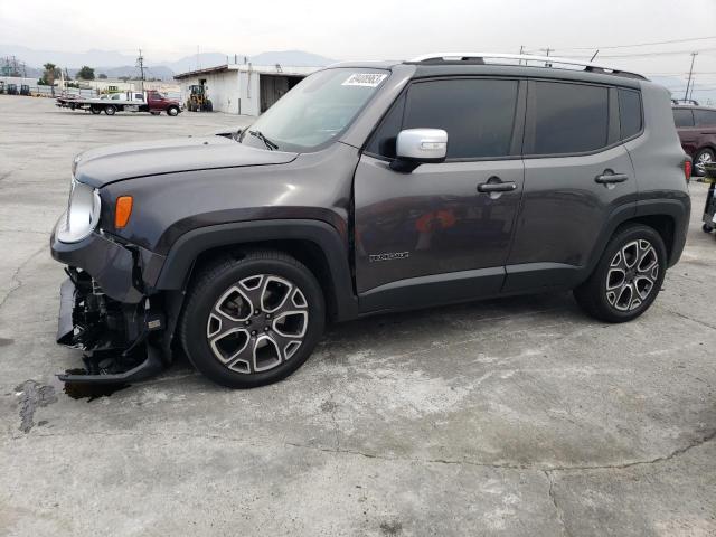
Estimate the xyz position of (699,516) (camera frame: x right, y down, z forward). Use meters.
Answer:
(1.46, 1.06, 2.40)

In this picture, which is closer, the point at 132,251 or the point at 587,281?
the point at 132,251

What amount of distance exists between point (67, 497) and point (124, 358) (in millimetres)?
906

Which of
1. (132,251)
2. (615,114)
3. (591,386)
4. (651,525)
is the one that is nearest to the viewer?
(651,525)

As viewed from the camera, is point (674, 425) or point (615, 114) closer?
point (674, 425)

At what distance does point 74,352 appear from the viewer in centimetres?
356

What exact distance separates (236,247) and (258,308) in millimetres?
354

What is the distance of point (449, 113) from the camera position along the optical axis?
3.52m

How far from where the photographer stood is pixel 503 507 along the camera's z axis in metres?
2.41

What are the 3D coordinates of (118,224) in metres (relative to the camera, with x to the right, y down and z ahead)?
(-1.20, -0.22, 2.83)

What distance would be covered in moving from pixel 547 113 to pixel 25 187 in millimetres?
8781

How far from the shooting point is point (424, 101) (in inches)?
136

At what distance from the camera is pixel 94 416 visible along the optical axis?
2.91 metres

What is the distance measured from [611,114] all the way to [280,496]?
3496mm

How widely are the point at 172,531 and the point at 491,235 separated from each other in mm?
2481

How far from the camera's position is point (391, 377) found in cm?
345

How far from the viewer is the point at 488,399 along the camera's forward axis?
3254 millimetres

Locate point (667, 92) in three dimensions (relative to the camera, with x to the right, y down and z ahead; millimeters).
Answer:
(2427, -1382, 4430)

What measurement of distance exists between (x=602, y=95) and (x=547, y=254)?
4.14ft

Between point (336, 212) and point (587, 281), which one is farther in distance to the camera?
point (587, 281)

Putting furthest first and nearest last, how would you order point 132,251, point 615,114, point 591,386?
1. point 615,114
2. point 591,386
3. point 132,251

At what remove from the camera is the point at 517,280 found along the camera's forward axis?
12.8 ft

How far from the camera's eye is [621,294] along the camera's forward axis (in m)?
4.38
